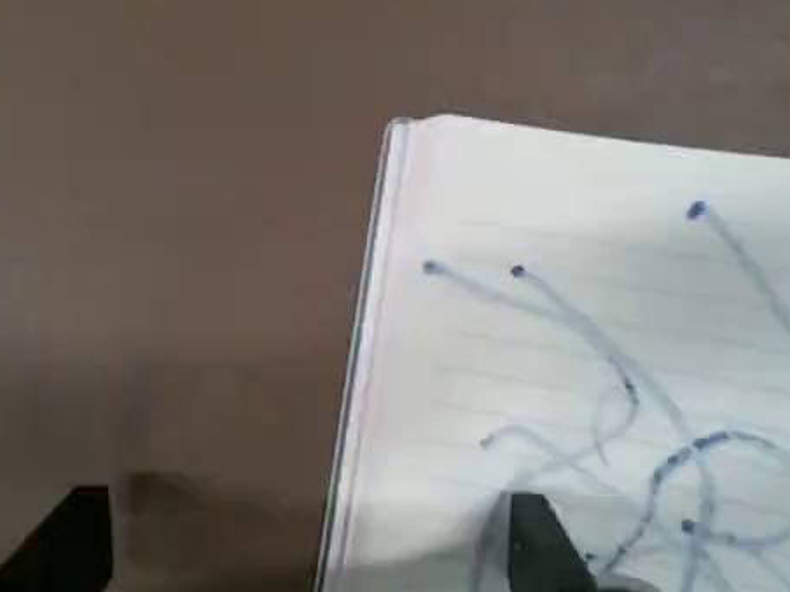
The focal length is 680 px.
the notebook side relative to gripper (left/right) ... Right.
Wrist camera up/down from the gripper's centerline toward the notebook ... Up.
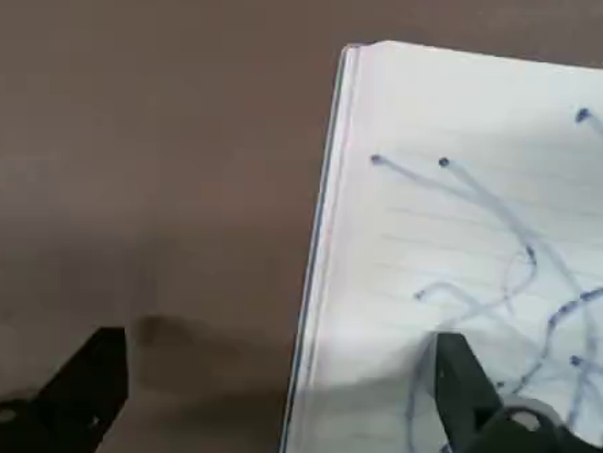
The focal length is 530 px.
the notebook side relative to gripper (left/right) ... Right.
Wrist camera up/down from the gripper's centerline toward the notebook ... Up.
